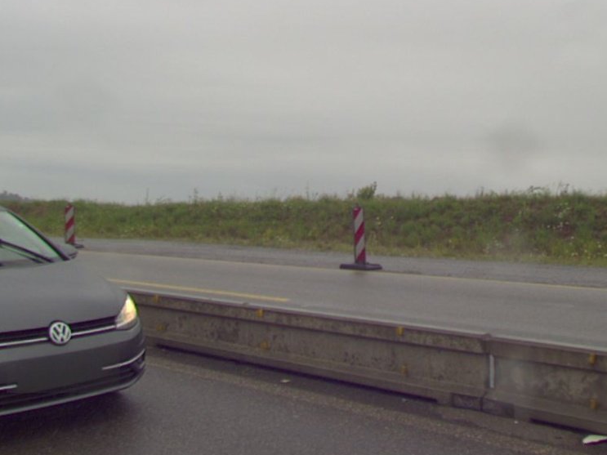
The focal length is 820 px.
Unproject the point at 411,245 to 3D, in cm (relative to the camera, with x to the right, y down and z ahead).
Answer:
(319, 52, 2402)

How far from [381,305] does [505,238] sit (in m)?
13.0

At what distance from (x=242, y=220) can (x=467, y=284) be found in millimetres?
18720

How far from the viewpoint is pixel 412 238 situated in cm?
2461

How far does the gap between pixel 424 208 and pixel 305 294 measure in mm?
14413

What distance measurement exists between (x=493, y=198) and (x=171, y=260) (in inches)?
410

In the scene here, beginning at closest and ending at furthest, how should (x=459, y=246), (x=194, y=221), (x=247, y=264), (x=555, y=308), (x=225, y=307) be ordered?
(x=555, y=308) → (x=225, y=307) → (x=247, y=264) → (x=459, y=246) → (x=194, y=221)

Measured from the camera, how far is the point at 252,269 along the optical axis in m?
16.6

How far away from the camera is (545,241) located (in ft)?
71.0

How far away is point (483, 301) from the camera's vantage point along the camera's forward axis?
1101cm

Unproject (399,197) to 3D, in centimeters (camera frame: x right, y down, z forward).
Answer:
(369, -111, 3091)

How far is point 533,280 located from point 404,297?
122 inches

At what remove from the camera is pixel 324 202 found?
29697mm

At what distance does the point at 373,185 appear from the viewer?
30.2 m

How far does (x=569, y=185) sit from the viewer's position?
76.7 feet

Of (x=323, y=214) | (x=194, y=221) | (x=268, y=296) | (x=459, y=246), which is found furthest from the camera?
(x=194, y=221)

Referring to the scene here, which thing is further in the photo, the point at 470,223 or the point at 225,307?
the point at 470,223

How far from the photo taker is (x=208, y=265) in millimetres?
18123

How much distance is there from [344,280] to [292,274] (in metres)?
1.69

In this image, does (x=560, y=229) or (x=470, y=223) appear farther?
(x=470, y=223)

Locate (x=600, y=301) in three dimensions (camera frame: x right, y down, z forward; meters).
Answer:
(3.96, 0.97, 10.73)

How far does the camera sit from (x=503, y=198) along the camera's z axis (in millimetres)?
24607

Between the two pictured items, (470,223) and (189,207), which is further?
(189,207)
